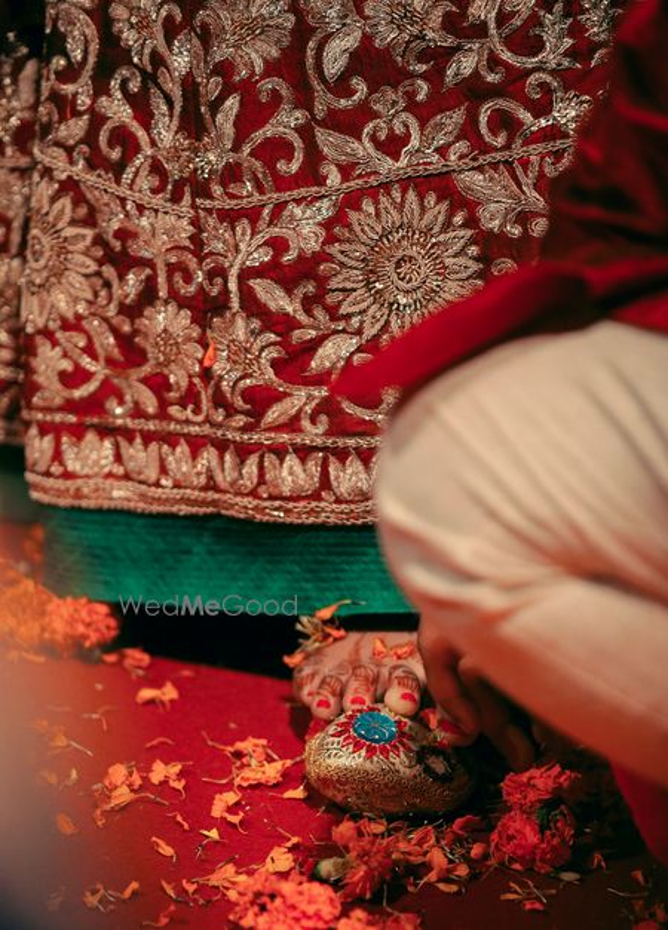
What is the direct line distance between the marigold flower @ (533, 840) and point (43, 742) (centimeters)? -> 37 cm
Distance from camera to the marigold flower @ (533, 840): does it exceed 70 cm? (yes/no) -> yes
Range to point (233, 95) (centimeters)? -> 118 cm
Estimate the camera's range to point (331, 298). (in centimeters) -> 119 cm
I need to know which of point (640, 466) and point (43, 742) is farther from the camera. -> point (43, 742)
